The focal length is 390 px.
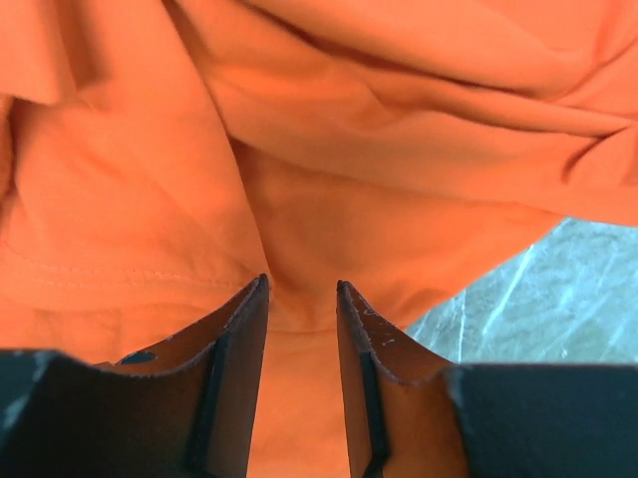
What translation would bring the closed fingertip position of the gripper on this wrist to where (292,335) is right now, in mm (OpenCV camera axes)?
(-7, 31, 54)

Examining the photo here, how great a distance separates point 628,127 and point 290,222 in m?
0.184

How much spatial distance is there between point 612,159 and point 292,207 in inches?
6.73

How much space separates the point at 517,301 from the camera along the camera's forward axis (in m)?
0.247

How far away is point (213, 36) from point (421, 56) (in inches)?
3.00

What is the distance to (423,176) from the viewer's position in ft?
0.563

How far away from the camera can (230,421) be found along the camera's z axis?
0.091m

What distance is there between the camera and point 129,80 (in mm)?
122

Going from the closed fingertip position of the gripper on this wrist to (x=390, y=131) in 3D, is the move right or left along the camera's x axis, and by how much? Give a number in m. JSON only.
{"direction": "right", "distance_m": 0.035}

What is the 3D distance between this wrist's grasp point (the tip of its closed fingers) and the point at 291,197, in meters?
0.047

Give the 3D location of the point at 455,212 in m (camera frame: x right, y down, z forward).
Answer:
(0.074, -0.016, 0.209)

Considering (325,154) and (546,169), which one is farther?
(546,169)

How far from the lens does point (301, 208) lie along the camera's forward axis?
7.11 inches

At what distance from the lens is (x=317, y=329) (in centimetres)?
20.3

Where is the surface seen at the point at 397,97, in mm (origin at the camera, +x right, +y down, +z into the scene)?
(34, -62, 168)

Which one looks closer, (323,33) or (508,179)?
(323,33)

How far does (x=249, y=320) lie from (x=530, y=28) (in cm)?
19.3

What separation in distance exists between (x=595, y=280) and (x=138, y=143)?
291 millimetres

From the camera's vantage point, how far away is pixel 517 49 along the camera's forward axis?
0.536 ft

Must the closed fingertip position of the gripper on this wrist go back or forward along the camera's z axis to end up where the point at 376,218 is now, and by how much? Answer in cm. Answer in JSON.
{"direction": "forward", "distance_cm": 4.6}

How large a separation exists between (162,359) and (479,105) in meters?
0.165

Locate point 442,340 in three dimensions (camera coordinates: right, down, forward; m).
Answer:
(0.076, 0.060, 0.238)

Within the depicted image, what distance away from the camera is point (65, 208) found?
0.151 metres

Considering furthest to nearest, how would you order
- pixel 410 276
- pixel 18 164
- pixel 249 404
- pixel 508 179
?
1. pixel 410 276
2. pixel 508 179
3. pixel 18 164
4. pixel 249 404

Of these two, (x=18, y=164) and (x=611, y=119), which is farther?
(x=611, y=119)

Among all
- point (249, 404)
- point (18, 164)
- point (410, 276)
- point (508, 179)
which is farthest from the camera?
point (410, 276)

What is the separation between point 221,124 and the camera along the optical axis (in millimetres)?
136
